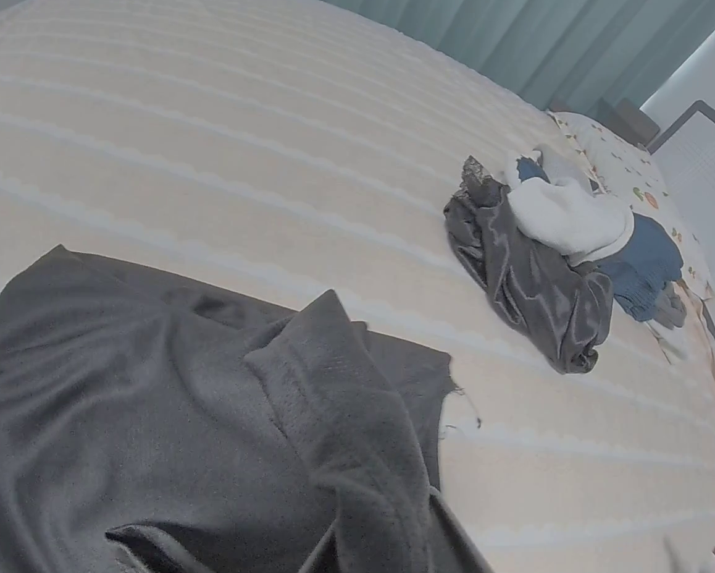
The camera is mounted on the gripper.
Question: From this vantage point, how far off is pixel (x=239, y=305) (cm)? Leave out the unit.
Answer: 19.6

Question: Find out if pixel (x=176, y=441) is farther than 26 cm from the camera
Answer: Nope.

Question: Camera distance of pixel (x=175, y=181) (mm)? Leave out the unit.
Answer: 252

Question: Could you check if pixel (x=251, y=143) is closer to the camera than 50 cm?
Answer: Yep.

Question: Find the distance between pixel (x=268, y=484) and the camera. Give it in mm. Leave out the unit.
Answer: 130

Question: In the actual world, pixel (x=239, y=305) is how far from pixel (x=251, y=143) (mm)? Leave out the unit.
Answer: 196

